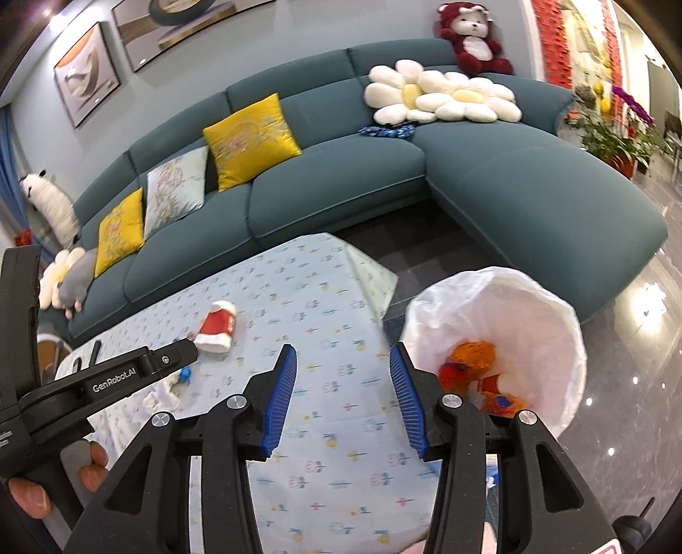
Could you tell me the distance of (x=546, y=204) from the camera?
0.481m

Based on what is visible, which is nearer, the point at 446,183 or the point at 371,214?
the point at 446,183

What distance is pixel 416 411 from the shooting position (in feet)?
0.257

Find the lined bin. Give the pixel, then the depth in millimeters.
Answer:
(524, 315), 332 millimeters

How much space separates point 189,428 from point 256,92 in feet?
5.083

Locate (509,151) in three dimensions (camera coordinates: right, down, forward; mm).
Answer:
(549, -444, 661)

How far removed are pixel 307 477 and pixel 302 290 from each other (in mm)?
305

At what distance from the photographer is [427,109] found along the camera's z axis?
103.8 centimetres

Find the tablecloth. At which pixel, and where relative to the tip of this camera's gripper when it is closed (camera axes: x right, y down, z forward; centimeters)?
(325, 324), offset (-2.8, 2.1, 26.9)

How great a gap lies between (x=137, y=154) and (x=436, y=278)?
5.852 feet

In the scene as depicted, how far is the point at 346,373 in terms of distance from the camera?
33.5 cm

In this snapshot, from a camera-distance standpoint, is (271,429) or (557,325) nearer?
(271,429)

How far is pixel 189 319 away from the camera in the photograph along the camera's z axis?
0.500m

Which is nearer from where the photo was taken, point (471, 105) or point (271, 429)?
point (271, 429)

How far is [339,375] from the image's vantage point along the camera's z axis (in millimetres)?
335

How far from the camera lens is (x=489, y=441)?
2.55 inches

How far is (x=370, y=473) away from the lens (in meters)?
0.239

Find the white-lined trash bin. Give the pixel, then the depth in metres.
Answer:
(550, 336), 0.292 metres

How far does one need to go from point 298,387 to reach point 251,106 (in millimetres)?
1302

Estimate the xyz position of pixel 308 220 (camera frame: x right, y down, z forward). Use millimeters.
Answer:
(-120, -233, 910)
